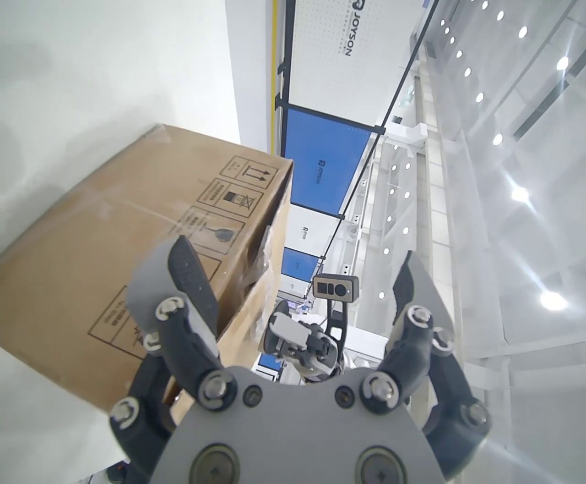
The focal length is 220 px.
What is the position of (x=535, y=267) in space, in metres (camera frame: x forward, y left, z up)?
(4.208, -4.938, -0.545)

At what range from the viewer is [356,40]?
170.3 cm

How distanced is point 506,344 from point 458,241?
9.297 ft

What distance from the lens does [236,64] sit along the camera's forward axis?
1403 millimetres

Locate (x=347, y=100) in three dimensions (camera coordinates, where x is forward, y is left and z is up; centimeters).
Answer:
(209.8, -46.6, 138.0)

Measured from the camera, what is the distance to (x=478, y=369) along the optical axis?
5134 mm

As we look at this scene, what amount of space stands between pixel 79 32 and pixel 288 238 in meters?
4.202

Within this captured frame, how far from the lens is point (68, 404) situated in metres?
0.216

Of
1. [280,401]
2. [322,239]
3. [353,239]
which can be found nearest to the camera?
[280,401]

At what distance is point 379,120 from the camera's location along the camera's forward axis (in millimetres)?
2156

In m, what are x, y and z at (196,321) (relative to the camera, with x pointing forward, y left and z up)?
(0.082, 0.039, -0.030)

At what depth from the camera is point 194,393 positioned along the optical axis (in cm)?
6.4

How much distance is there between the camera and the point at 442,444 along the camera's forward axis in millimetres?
62

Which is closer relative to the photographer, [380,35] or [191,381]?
[191,381]

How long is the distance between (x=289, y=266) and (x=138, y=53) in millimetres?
5185

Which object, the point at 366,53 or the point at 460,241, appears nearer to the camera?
the point at 366,53

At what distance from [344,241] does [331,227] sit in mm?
3794

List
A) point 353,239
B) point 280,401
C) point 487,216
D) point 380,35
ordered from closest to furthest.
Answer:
point 280,401 < point 380,35 < point 487,216 < point 353,239

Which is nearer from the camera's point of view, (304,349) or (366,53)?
(304,349)

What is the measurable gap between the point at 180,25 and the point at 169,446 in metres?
0.345

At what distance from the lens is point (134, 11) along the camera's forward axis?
0.169 meters

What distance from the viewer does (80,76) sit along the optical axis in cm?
15.3

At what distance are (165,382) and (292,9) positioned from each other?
8.214ft
